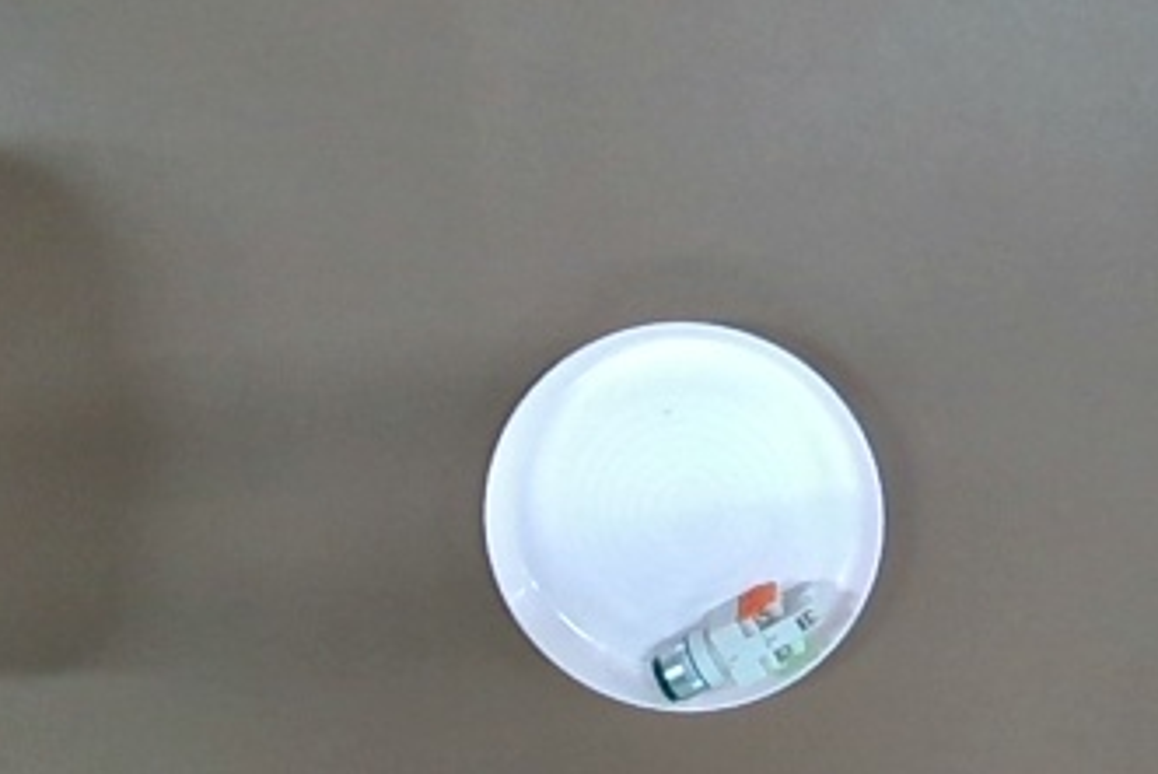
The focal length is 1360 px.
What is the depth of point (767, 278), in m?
0.62
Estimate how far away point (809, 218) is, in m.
0.62
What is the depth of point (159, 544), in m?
0.65
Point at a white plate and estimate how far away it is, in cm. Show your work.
Position in the image: (676, 471)
Opposite edges: (484, 516), (883, 516)
Span in the image = 883 - 484 = 399 px
Physical span ≈ 18.6 cm
Depth = focal length · physical span / span in the image = 1360 · 18.6 / 399 = 63.4 cm
